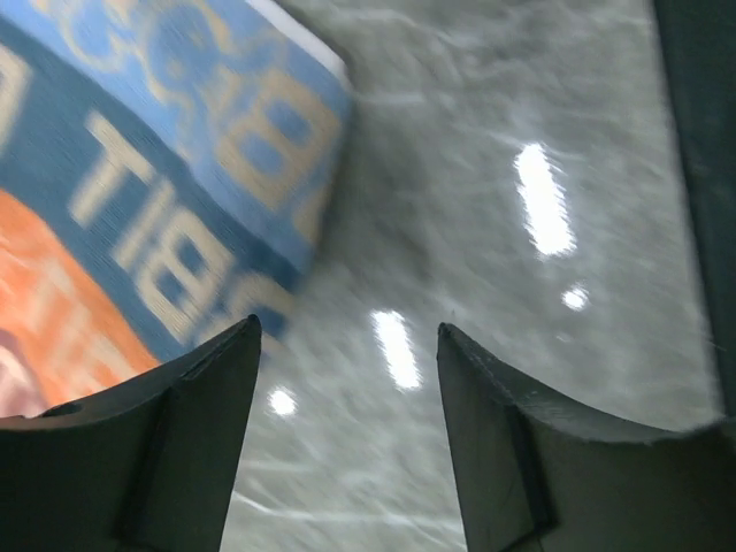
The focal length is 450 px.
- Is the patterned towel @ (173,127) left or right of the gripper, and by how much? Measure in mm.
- left 73 millimeters
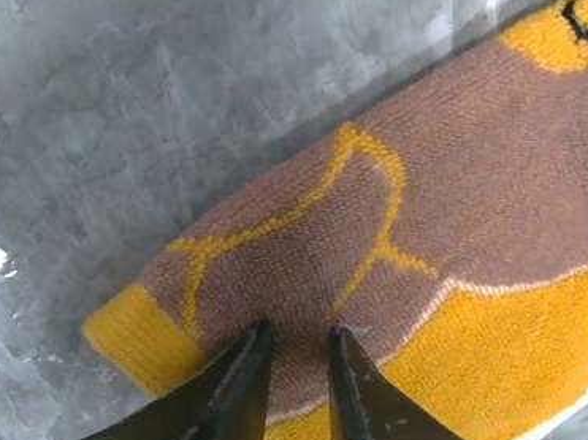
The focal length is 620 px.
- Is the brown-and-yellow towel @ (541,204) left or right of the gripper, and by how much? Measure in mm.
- right 62 millimeters
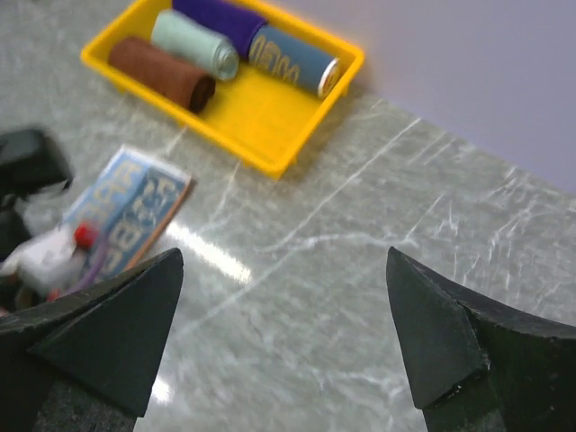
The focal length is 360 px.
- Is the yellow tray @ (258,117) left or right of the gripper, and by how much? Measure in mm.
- left 55 millimeters
